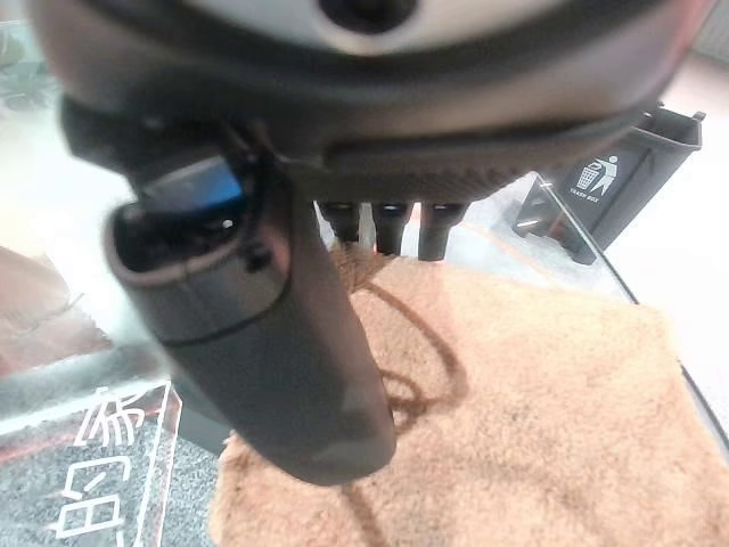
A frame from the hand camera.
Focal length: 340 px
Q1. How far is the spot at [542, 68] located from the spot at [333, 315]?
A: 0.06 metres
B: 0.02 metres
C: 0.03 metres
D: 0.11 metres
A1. A

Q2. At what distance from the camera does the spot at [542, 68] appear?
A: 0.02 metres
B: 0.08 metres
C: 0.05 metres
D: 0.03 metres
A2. C

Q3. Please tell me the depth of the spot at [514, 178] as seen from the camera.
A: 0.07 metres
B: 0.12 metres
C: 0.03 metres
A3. A

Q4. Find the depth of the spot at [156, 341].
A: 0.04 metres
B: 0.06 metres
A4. B

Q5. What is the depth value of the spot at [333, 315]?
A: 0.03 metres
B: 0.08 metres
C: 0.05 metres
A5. B

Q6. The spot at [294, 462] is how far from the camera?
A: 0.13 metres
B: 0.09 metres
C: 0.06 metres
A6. B

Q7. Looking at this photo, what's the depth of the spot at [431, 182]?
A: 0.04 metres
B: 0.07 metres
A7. B

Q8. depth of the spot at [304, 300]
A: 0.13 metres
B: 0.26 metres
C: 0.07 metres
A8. C

